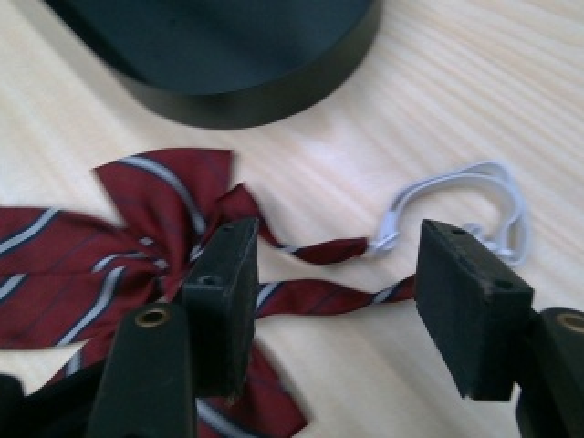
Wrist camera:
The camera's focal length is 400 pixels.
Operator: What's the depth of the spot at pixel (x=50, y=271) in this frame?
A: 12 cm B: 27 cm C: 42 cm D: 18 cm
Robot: D
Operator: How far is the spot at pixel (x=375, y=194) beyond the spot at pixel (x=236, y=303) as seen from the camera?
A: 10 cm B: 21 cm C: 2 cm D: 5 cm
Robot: A
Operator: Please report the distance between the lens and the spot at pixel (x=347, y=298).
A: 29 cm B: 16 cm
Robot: B
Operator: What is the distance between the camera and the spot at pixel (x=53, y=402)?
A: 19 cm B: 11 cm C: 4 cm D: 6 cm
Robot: D
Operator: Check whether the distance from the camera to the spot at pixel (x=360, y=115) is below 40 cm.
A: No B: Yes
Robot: B
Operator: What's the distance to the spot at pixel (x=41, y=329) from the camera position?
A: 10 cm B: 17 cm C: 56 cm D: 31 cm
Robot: B
